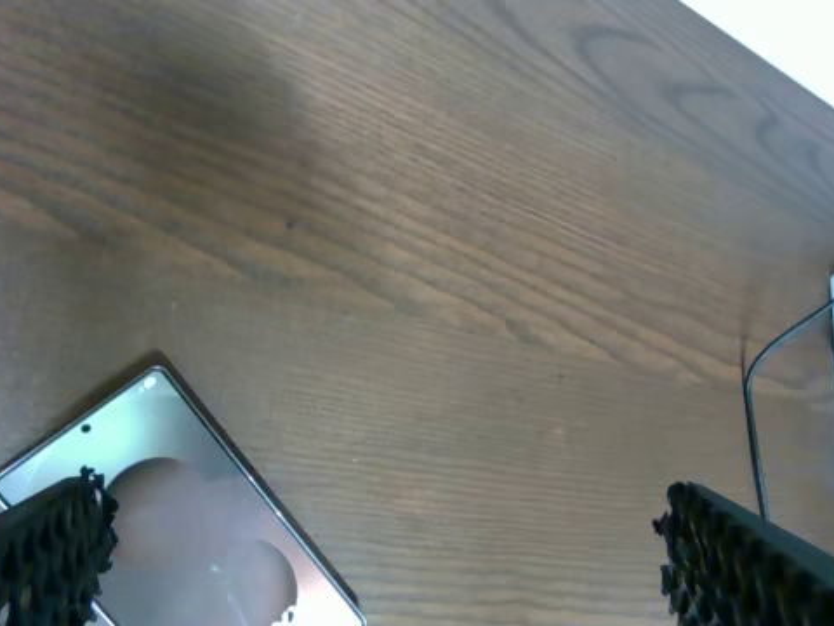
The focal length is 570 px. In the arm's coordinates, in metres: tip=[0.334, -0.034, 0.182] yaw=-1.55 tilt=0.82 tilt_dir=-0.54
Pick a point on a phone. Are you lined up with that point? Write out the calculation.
Phone: pixel (218, 564)
Spot straight below the gripper: (195, 463)
Offset right in the picture: about 0.013 m
Offset up in the picture: about -0.044 m
Picture right, in the arm's axes = (cos(yaw), sin(yaw)) = (cos(-1.55), sin(-1.55)) = (0.021, -1.000)
Picture up, in the arm's axes = (-sin(yaw), cos(yaw)) = (1.000, 0.021)
Move = offset right * picture right + offset up * picture up = 0.013 * (0.021, -1.000) + (-0.044) * (1.000, 0.021) = (-0.044, -0.014) m
Target = tip + move = (0.334, -0.034) + (-0.044, -0.014) = (0.290, -0.048) m
Length of the move = sqrt((-0.044)^2 + (-0.014)^2) = 0.046 m
Lined up (within 0.02 m)? 0.046 >= 0.02, so no
